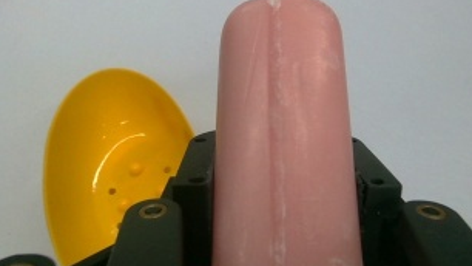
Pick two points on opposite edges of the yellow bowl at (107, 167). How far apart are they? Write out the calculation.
True span ~ 8.0 cm
Edge pixels: (44, 214), (165, 92)
Apparent span = sqrt((165 - 44)**2 + (214 - 92)**2) = 172 px
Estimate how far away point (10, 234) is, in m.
0.192
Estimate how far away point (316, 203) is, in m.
0.072
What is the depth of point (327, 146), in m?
0.076
